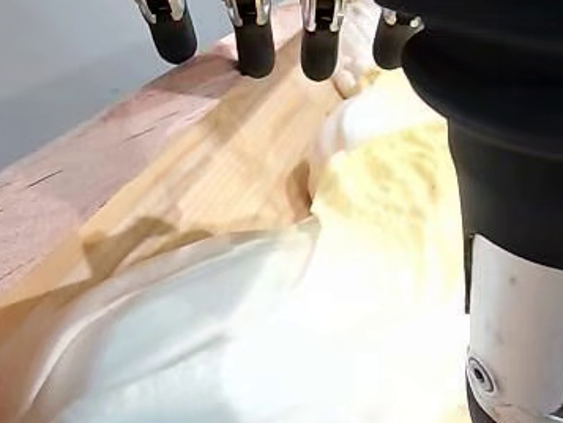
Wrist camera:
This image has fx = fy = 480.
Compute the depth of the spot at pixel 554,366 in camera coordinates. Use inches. Roughly 3.6 inches.
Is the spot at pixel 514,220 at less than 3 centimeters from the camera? No.
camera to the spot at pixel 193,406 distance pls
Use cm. Roughly 10.6 centimeters.
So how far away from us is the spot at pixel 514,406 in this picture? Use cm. Roughly 10.1 centimeters.
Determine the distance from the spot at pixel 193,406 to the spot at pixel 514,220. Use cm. Roughly 7.6 centimeters.
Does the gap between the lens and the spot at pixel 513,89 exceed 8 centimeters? No.
